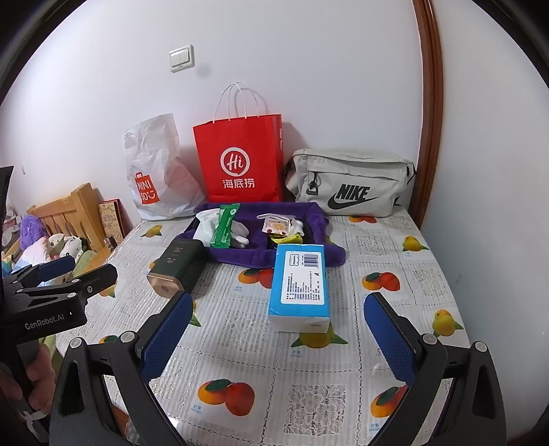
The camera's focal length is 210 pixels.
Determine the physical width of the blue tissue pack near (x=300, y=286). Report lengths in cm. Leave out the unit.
8.6
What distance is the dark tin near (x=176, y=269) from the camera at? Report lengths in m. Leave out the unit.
0.355
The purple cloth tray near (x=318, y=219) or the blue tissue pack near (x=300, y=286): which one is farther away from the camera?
purple cloth tray
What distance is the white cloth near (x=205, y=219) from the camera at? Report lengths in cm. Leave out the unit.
48.3
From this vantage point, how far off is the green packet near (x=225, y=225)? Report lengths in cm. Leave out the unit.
47.4
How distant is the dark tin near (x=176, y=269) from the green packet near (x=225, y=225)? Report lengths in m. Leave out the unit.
0.161
